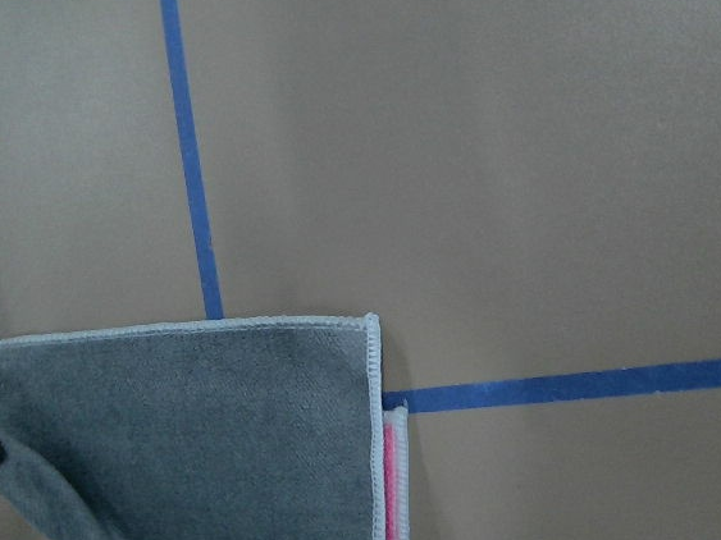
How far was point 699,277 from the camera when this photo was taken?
20.6 centimetres

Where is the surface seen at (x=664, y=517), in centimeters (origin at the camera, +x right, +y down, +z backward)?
(11.0, 9.0, -21.1)

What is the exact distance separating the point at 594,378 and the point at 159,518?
0.705ft

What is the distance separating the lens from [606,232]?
219mm

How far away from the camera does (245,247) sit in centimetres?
28.2

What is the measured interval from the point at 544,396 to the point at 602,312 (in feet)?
0.128

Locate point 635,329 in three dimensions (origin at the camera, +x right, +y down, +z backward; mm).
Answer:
(101, 22, -215)

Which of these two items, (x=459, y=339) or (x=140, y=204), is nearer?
(x=459, y=339)

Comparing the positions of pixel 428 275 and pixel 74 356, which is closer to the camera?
pixel 428 275

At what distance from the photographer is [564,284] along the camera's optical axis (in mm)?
225

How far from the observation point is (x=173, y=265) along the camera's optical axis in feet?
0.982

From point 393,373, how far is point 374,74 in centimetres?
12.9

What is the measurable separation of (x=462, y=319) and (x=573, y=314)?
43 millimetres

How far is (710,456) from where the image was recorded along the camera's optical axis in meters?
0.205

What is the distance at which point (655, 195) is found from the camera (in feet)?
0.697

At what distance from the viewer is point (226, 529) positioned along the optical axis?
0.277m

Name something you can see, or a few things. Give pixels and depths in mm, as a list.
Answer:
- pink strip (389,472): 249 mm

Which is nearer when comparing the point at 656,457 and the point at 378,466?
the point at 656,457
